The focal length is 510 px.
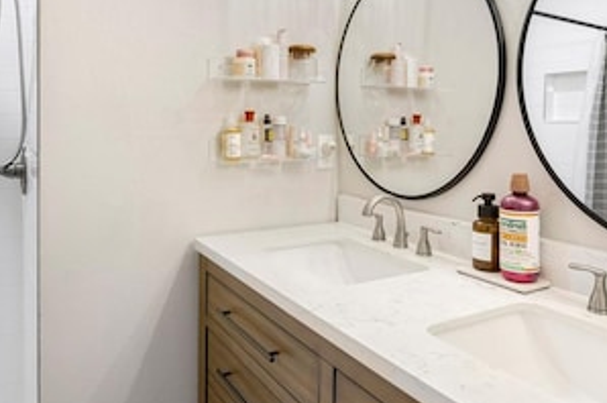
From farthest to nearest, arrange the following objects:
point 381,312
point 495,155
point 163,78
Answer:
point 163,78, point 495,155, point 381,312

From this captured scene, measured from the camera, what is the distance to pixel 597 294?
3.64 ft

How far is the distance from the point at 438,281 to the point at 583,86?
0.58 metres

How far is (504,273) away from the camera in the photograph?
1294 mm

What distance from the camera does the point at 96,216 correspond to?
1.63 meters

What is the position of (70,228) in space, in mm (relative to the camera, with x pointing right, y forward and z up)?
(-703, 1589, -67)

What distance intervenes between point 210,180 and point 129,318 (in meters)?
0.51

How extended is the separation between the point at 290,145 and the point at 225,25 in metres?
0.50

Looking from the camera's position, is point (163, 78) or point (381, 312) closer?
point (381, 312)

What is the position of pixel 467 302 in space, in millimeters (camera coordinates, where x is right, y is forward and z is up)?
(362, 1171, -208)

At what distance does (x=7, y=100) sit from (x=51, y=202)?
889 millimetres

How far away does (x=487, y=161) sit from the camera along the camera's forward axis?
56.2 inches

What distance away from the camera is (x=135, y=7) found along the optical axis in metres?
1.58

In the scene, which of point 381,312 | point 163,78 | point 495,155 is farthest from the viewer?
point 163,78

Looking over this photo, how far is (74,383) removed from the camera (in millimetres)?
1674

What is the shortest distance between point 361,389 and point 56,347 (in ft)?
3.48

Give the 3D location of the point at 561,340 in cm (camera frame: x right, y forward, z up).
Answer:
(53, 111, -27)

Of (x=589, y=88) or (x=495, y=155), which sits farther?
(x=495, y=155)

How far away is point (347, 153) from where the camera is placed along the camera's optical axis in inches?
77.8

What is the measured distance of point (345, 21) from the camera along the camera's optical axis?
75.8 inches

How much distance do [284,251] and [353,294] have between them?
0.52 metres

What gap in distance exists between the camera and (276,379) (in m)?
1.29
